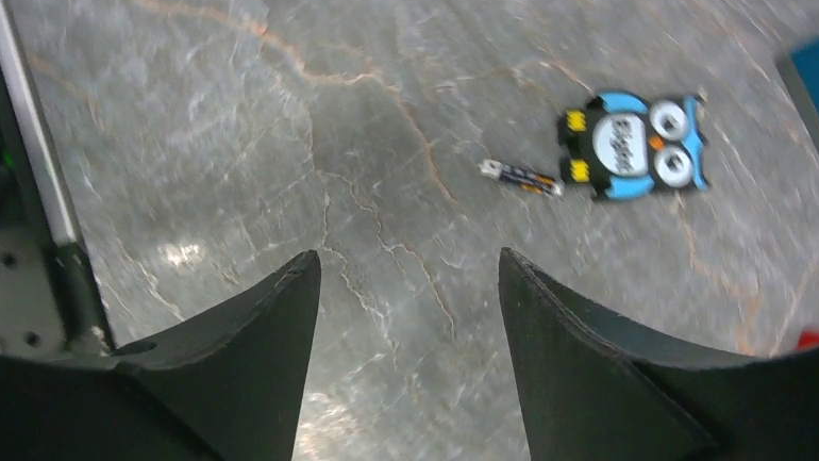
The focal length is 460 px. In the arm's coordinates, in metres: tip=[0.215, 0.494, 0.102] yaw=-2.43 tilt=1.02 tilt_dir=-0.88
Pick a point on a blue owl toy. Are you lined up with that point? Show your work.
Blue owl toy: at (632, 142)
Where the gripper would land if lowered straight down: (403, 263)
Error right in the picture ≈ 0.111 m
Error up in the picture ≈ 0.059 m
Picture right, in the arm's axes = (cos(yaw), sin(yaw)) = (cos(-2.43), sin(-2.43)) = (-0.757, -0.653)
Picture up, in the arm's axes = (-sin(yaw), cos(yaw)) = (0.653, -0.757)
Move = error right × picture right + error up × picture up = 0.111 × (-0.757, -0.653) + 0.059 × (0.653, -0.757) = (-0.046, -0.117) m
New position = tip + move = (0.215, 0.494) + (-0.046, -0.117) = (0.169, 0.377) m
Length of the move = √((-0.046)² + (-0.117)²) = 0.126 m
Lined up (within 0.02 m)? 0.126 ≥ 0.02, so no
